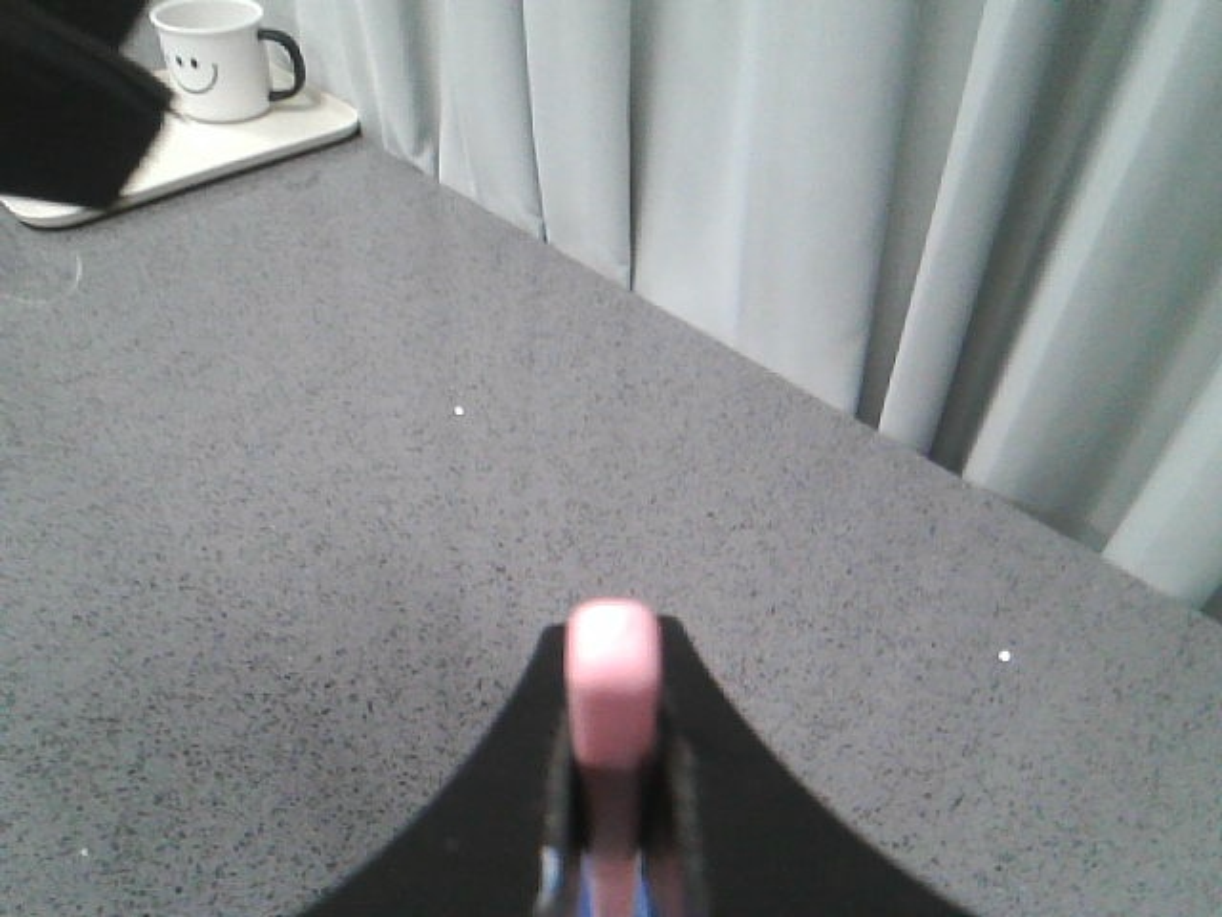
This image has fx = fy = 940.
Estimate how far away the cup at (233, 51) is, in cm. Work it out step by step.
Actual span: about 10.9 cm
Opposite edges: (168, 72), (287, 35)
Apparent span = sqrt((287 - 168)^2 + (72 - 35)^2) = 125 px
Depth = focal length * actual span / apparent span = 940 * 10.9 / 125 = 82.0 cm
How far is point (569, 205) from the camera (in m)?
0.698
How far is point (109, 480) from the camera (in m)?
0.534
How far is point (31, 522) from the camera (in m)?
0.508
